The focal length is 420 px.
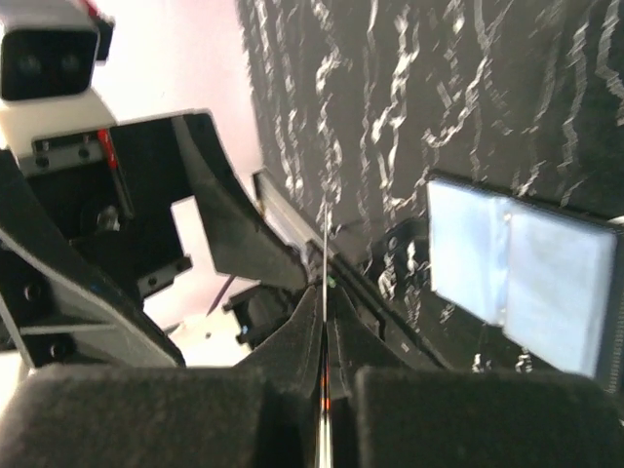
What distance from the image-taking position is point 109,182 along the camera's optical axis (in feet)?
0.772

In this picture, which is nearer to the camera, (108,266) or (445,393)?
(445,393)

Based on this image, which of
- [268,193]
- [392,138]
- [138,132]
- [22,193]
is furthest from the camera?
[268,193]

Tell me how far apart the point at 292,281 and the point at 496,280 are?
0.457 feet

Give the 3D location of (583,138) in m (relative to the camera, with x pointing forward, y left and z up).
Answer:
(0.201, -0.134, 0.047)

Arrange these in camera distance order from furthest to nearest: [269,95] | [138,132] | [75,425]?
[269,95] > [138,132] > [75,425]

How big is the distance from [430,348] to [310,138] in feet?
0.905

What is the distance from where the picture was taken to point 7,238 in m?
0.170

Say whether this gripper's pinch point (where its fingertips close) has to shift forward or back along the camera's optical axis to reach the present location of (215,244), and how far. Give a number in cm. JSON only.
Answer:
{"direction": "forward", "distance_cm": 11.3}

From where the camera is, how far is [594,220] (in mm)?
209

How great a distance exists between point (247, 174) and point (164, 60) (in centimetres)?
23.7

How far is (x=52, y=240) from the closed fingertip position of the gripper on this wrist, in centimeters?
11.1

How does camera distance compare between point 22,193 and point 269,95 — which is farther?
point 269,95

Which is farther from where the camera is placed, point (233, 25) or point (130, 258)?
point (233, 25)

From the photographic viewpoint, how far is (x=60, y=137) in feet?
0.709

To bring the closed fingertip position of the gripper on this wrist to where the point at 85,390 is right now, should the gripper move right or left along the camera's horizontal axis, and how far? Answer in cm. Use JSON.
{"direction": "left", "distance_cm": 1.6}

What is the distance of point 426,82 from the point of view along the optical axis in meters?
0.292

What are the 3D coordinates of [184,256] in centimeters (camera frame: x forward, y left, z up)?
(27.2, 8.0, -1.5)

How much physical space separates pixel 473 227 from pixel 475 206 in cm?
1.6

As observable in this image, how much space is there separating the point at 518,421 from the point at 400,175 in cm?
34.2

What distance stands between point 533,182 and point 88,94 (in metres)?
0.256

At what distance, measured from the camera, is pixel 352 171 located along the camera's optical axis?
1.442 ft

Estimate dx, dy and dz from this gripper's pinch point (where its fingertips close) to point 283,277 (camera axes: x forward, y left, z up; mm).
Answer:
(91, 15, -5)

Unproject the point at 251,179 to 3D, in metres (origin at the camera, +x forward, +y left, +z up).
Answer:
(0.796, 0.113, 0.101)

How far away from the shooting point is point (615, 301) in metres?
0.206

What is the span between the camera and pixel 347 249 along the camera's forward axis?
0.523 metres

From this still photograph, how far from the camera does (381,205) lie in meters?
0.407
